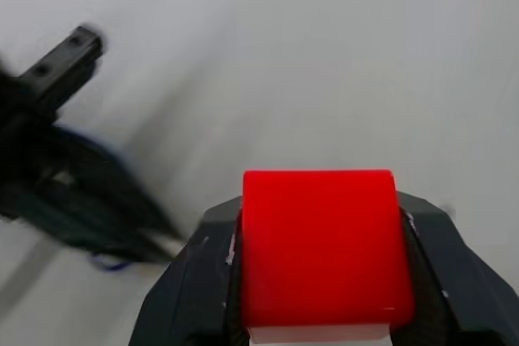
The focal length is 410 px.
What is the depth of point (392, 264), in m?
0.074
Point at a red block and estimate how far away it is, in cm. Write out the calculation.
Pixel: (320, 245)
Edges: (326, 171), (328, 330)
Size in pixels = √((328 − 326)² + (330 − 171)²) = 159 px
Real size ≈ 3.1 cm
Distance = focal length × real size ÷ size in pixels = 410 × 3.1 ÷ 159 = 8.0 cm
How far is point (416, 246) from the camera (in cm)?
7.1
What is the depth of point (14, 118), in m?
0.145
